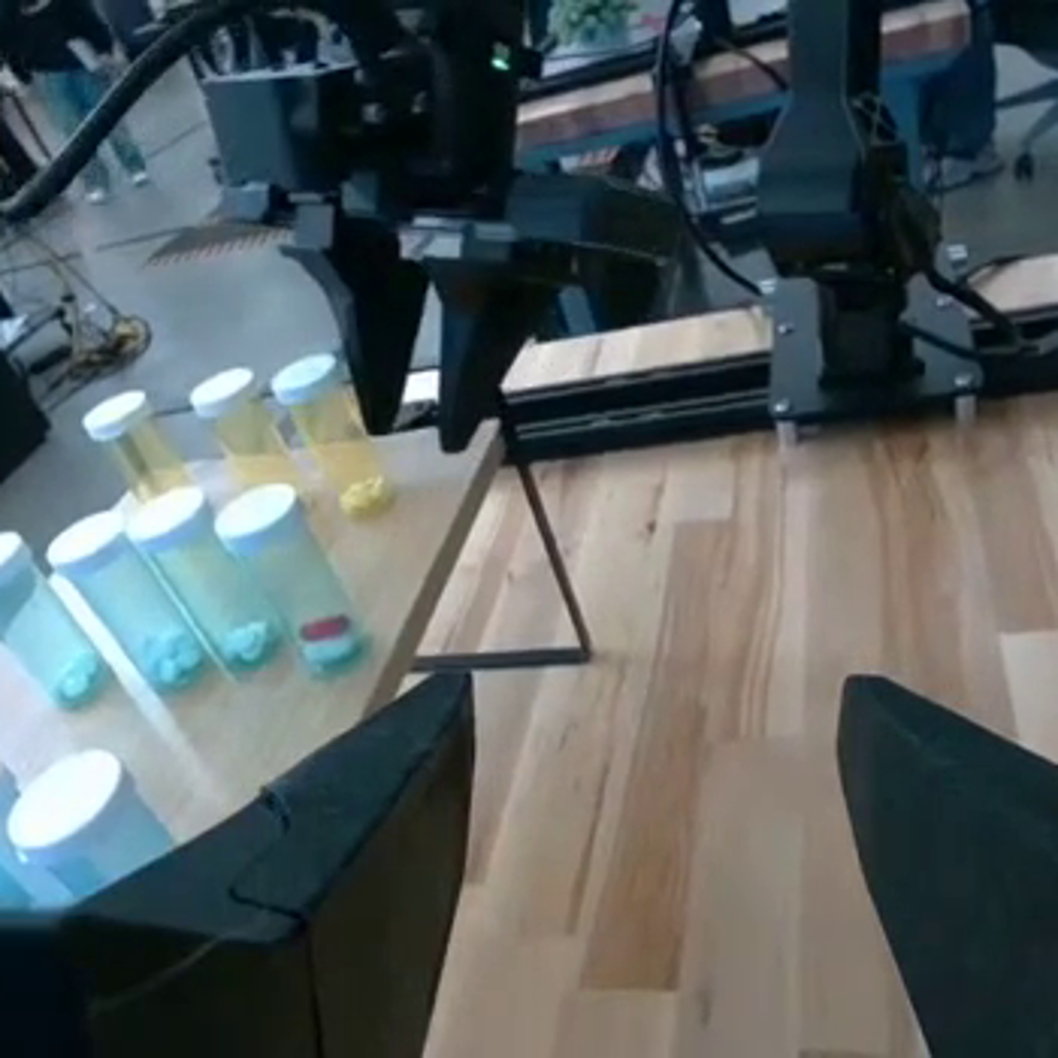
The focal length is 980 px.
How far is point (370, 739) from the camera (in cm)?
8.5
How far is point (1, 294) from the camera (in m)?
3.86
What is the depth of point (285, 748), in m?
0.30
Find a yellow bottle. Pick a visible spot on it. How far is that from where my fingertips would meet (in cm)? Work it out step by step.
Where the fingertips would meet: pixel (677, 723), depth: about 11.0 cm
Yellow bottle: pixel (309, 388), depth: about 36.5 cm
Ahead = object depth - fingertip depth = 36.5 - 11.0 = 25.5 cm
Right of the fingertips: about -11.3 cm
Down from the fingertips: about -8.0 cm
Distance = sqrt(ahead^2 + right^2 + down^2) = sqrt(25.5^2 + (-11.3)^2 + (-8.0)^2) = 29.0 cm
